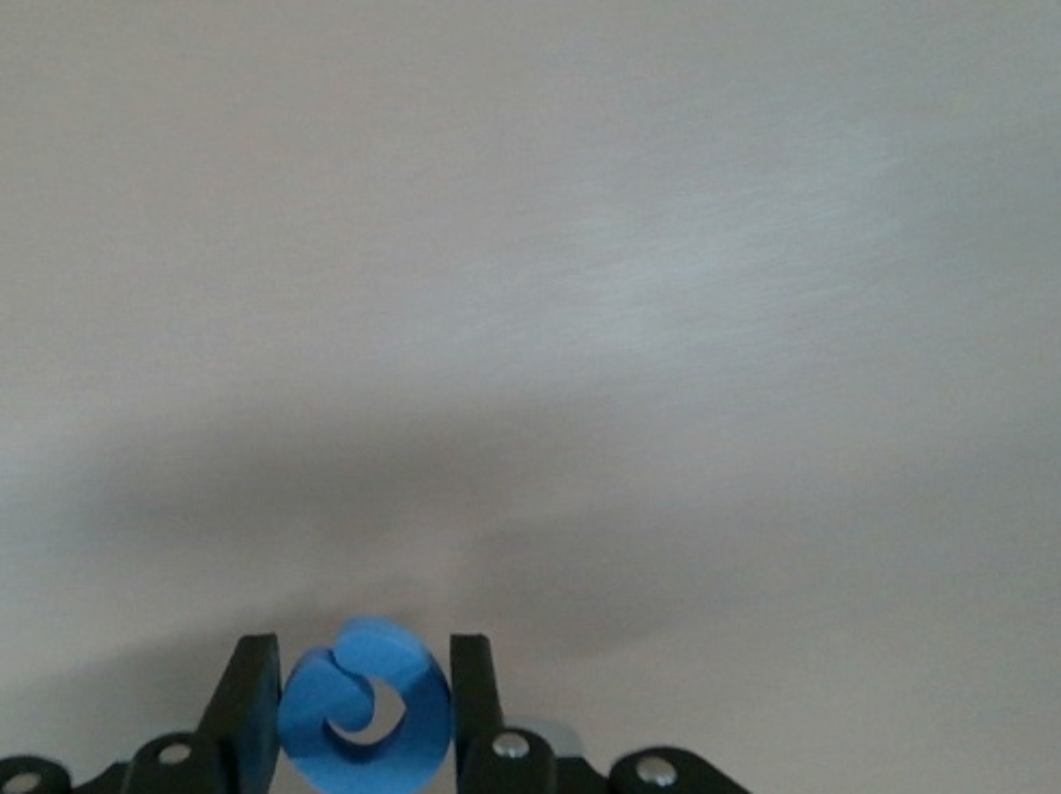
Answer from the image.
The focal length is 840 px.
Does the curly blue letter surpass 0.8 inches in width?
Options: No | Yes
Yes
